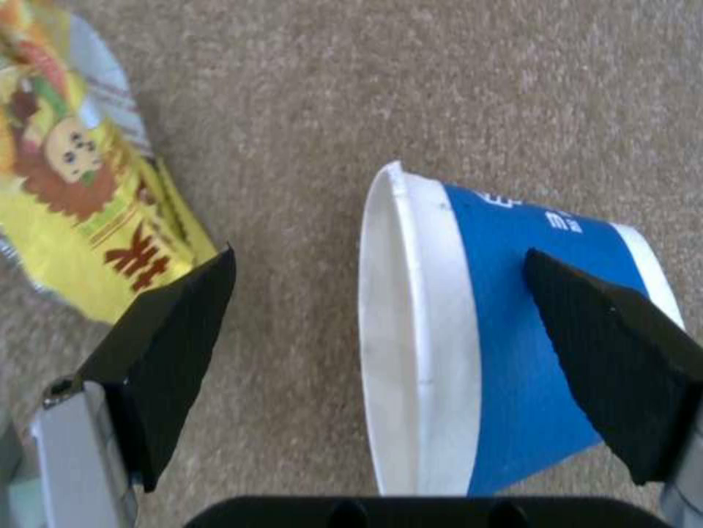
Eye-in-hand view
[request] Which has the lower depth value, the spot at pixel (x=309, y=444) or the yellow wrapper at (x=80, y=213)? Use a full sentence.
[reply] Of the spot at pixel (x=309, y=444) and the yellow wrapper at (x=80, y=213), the lower depth value goes to the yellow wrapper at (x=80, y=213).
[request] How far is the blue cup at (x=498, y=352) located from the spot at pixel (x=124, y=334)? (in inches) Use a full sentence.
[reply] The Euclidean distance from the blue cup at (x=498, y=352) to the spot at pixel (x=124, y=334) measures 4.0 inches.
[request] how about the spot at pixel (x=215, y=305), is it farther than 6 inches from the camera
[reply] No
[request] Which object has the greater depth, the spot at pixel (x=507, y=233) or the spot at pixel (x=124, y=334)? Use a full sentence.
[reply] Of the spot at pixel (x=507, y=233) and the spot at pixel (x=124, y=334), the more distant from the viewpoint is the spot at pixel (x=507, y=233).
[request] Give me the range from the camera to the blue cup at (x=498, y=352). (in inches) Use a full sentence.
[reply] The range from the camera to the blue cup at (x=498, y=352) is 4.3 inches.
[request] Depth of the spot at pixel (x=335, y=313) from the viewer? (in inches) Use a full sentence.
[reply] The camera depth at the spot at pixel (x=335, y=313) is 6.1 inches.
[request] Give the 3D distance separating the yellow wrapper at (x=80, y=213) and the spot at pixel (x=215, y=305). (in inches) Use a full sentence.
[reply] The actual distance between the yellow wrapper at (x=80, y=213) and the spot at pixel (x=215, y=305) is close to 2.4 inches.
